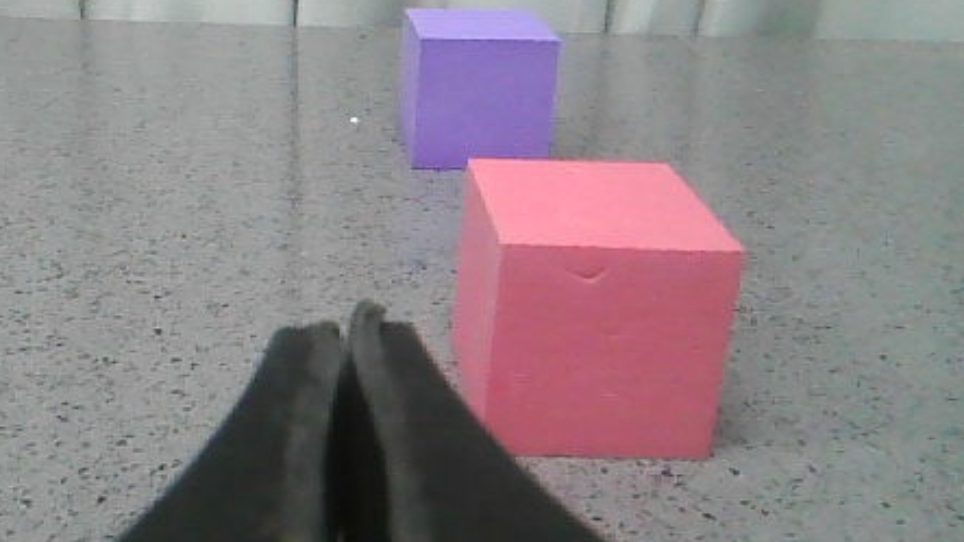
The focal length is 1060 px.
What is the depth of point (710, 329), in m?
0.26
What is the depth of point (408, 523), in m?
0.08
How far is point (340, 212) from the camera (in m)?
0.42
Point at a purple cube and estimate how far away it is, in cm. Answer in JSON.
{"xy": [477, 66], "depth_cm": 45.4}
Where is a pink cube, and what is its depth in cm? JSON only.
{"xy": [597, 281], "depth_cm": 25.9}
